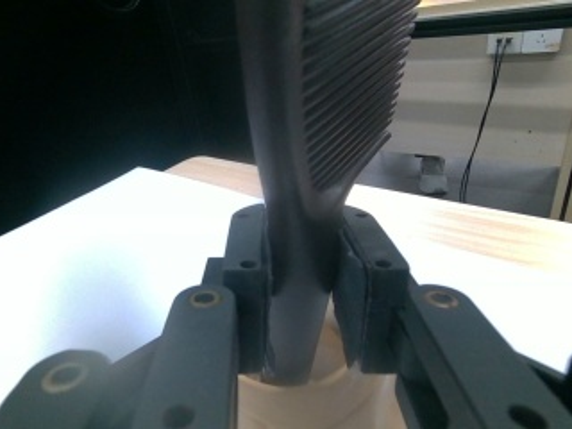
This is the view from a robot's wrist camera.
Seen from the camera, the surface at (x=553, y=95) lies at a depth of 113.2 centimeters.
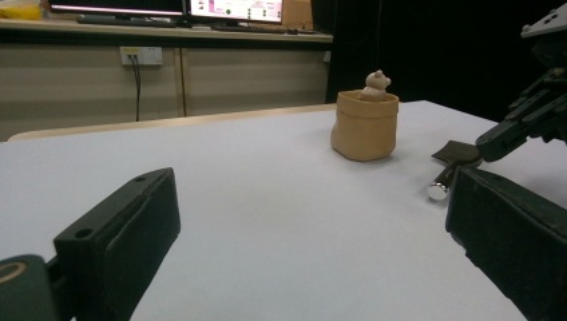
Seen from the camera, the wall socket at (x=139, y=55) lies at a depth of 127.4 centimeters.
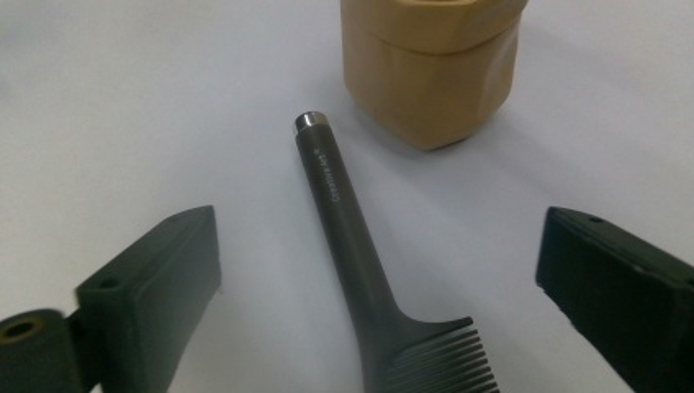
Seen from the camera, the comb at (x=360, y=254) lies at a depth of 14.8 centimeters.
